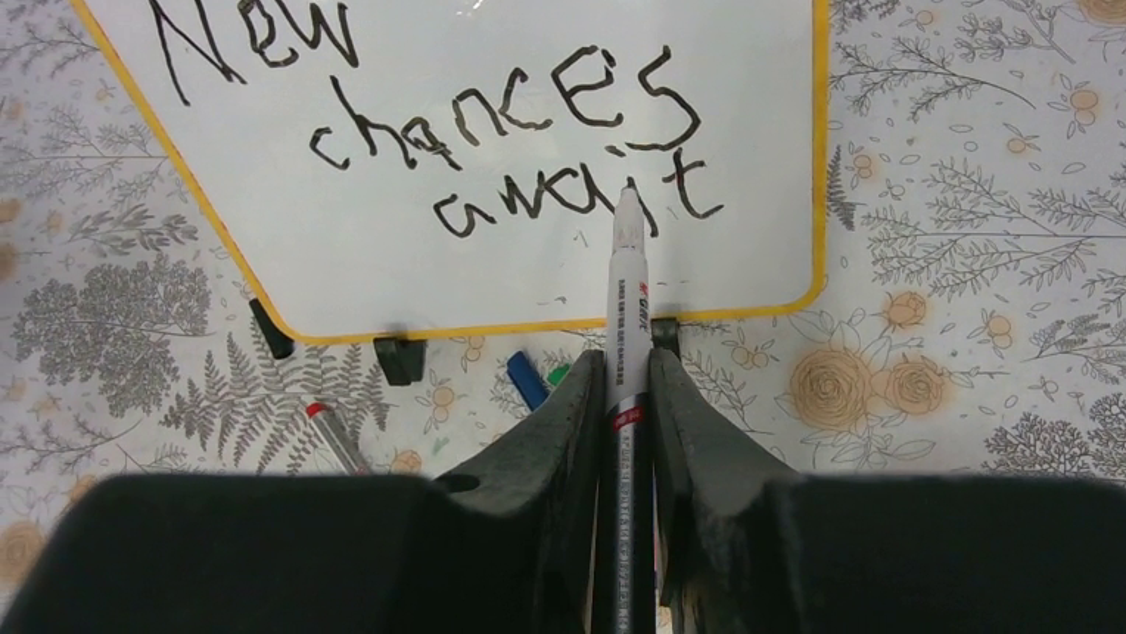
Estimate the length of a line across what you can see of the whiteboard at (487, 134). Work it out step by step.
Physical span: about 29.9 cm
Edges: (156, 134), (823, 134)
Apparent span = 823 - 156 = 667 px
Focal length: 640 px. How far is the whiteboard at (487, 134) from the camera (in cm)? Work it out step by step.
Depth = focal length * physical span / apparent span = 640 * 29.9 / 667 = 28.7 cm
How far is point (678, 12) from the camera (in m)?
0.24
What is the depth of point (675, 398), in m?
0.11
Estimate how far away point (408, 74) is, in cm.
26.5
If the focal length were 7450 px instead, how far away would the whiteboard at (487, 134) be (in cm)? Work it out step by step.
Depth = focal length * physical span / apparent span = 7450 * 29.9 / 667 = 334.0 cm
